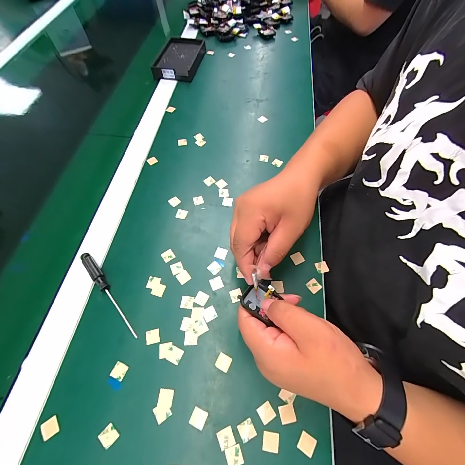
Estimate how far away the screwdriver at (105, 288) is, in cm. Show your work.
Edge pixels: (84, 253), (135, 338)
True span parallel to the image plane ≈ 12.4 cm
Span in the image = √((135 - 84)² + (338 - 253)²) = 99 px
Focal length ≈ 230 px
Distance from the camera = focal length · true span / span in the image = 230 · 12.4 / 99 = 28.8 cm
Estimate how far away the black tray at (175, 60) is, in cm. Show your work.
Edge pixels: (155, 60), (202, 59)
True span parallel to the image plane ≈ 10.9 cm
Span in the image = √((202 - 155)² + (60 - 59)²) = 47 px
Distance from the camera = focal length · true span / span in the image = 230 · 10.9 / 47 = 53.3 cm
